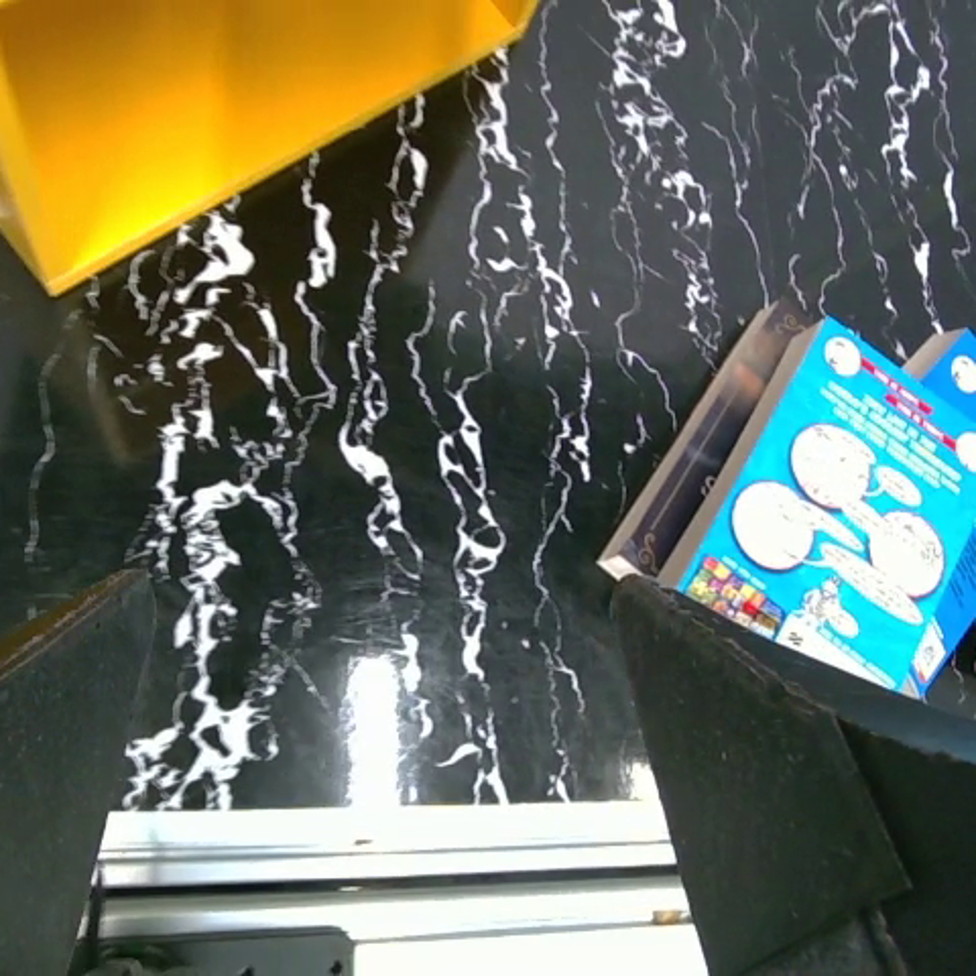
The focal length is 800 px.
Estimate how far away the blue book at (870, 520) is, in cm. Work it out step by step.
Physical size: about 13.6 cm
Opposite edges: (738, 445), (957, 569)
Size in pixels = sqrt((957 - 738)^2 + (569 - 445)^2) = 252 px
Depth = focal length * physical size / size in pixels = 800 * 13.6 / 252 = 43.2 cm
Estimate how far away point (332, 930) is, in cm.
36.4
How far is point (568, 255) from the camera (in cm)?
48.6
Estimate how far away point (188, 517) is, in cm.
39.7
